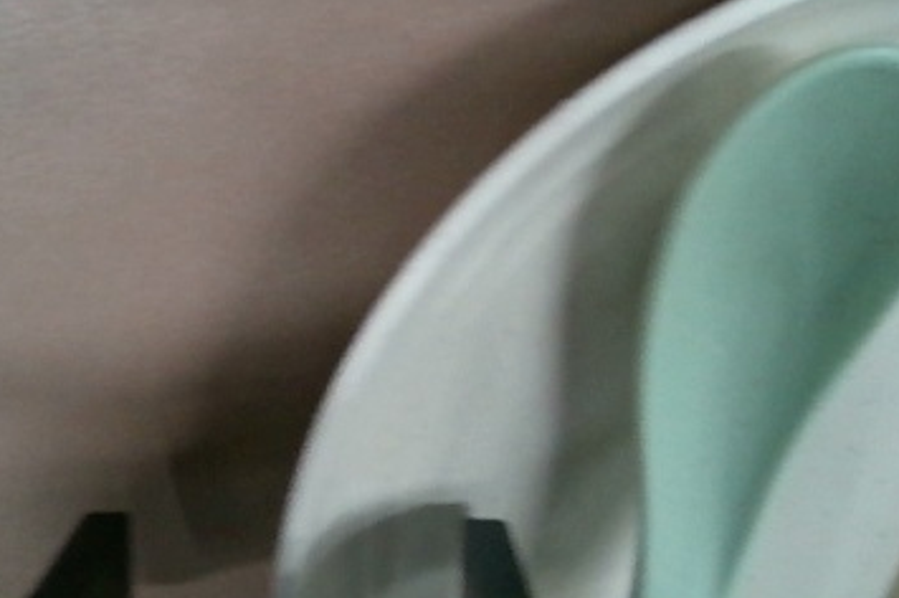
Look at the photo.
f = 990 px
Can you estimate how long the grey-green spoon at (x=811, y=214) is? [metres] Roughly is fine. approx. 0.08 m
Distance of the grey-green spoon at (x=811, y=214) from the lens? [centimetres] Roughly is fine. approx. 13 cm
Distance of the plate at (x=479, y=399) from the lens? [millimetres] approx. 150 mm
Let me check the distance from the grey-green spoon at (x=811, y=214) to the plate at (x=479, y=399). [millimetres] approx. 54 mm
